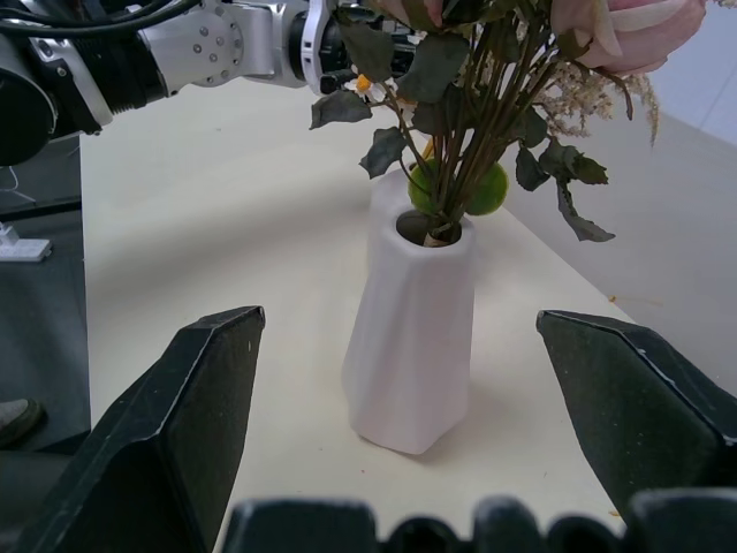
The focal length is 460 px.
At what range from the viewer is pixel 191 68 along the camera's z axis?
315 millimetres

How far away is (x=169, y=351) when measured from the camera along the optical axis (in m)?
0.07

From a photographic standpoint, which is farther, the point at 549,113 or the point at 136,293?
the point at 136,293

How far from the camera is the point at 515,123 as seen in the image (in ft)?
0.56

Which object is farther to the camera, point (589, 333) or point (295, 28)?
point (295, 28)

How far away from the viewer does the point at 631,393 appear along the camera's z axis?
7.2 centimetres

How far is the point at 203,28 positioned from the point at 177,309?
205mm

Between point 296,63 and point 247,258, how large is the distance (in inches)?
6.52

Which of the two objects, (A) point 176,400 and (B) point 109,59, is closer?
(A) point 176,400

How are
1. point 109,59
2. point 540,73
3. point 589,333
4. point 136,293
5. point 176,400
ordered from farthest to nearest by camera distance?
point 136,293 > point 109,59 > point 540,73 > point 589,333 > point 176,400

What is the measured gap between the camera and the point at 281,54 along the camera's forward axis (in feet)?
1.13

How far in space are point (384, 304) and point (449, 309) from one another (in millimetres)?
31

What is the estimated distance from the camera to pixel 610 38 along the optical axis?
4.99 inches

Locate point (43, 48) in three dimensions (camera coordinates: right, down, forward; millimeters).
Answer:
(-185, -131, 259)

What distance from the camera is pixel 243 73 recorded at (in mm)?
354

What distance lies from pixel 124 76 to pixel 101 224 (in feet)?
0.59

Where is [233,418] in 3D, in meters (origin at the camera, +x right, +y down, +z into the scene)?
(-0.024, 0.026, 0.082)

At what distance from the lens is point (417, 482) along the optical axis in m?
0.27

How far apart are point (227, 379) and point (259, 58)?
1.079ft

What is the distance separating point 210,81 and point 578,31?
0.29m

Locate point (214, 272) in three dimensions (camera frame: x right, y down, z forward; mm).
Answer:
(-127, -3, 387)

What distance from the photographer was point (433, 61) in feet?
0.52

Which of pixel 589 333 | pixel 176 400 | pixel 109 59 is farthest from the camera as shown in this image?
pixel 109 59
